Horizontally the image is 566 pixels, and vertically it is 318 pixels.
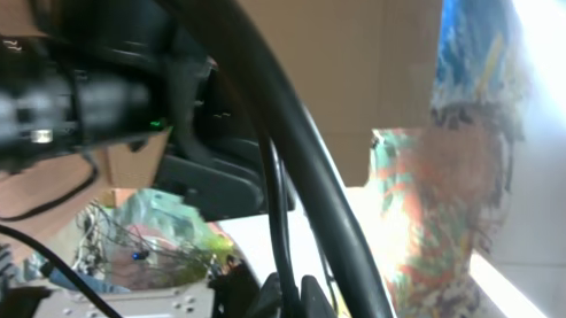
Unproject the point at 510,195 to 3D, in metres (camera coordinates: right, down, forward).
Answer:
(1.767, 0.286, 2.812)

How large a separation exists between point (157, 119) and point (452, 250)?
3.226 metres

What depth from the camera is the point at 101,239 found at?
3107 mm

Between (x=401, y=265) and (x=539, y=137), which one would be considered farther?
(x=401, y=265)

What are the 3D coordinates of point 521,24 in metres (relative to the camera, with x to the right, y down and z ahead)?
(1.603, -0.901, 2.420)

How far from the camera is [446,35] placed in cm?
245.1

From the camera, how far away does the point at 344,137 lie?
0.930 metres

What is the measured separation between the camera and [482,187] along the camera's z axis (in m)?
2.809

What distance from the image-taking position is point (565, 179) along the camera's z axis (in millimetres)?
2414

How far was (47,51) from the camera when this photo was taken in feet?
0.524

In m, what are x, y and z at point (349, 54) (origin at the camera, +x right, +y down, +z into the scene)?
(0.158, -0.247, 0.876)

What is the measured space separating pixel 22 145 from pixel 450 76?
276.8cm

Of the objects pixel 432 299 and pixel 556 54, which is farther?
pixel 432 299

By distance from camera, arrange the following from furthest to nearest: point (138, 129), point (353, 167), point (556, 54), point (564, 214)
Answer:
point (564, 214) → point (556, 54) → point (353, 167) → point (138, 129)

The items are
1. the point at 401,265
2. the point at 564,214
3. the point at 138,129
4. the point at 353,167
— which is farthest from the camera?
the point at 401,265

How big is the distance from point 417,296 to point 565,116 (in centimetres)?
177.4

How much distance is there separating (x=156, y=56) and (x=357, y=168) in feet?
2.715

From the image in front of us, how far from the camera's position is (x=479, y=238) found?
294.5 cm

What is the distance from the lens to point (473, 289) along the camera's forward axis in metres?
3.098

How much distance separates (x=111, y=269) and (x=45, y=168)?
9.081 feet

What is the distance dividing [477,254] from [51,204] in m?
3.137

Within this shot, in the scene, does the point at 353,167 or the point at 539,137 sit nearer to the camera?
the point at 353,167

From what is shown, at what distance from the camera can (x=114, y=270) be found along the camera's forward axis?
3105mm
